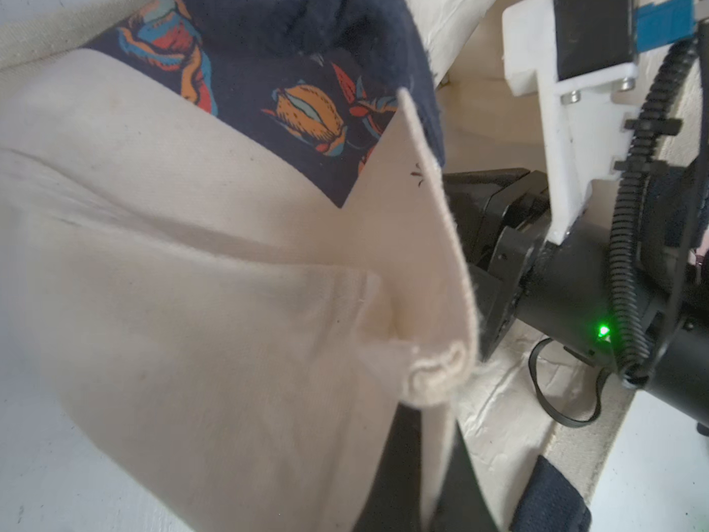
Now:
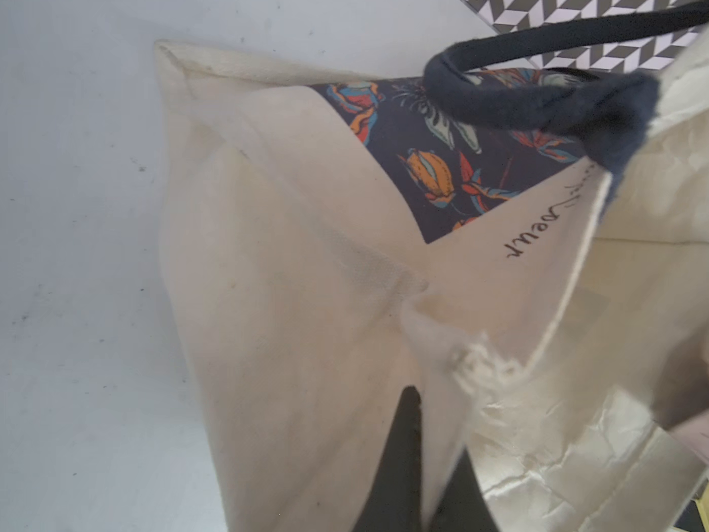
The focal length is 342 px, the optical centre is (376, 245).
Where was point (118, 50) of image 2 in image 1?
out of view
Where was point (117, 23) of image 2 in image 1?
out of view
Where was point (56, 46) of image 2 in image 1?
out of view
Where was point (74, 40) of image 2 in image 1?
out of view
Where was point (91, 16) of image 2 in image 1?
out of view
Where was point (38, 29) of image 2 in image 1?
out of view
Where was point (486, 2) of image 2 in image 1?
out of view
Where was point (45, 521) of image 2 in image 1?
out of view
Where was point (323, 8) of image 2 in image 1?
out of view
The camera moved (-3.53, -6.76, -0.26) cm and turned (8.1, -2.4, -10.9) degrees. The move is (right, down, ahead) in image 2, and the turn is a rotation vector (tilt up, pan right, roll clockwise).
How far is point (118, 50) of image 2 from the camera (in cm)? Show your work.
In image 1: out of view, so can't triangulate
Depth ≈ 24.4 cm
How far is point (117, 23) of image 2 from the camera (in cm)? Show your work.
In image 1: out of view, so can't triangulate
Depth ≈ 24.7 cm
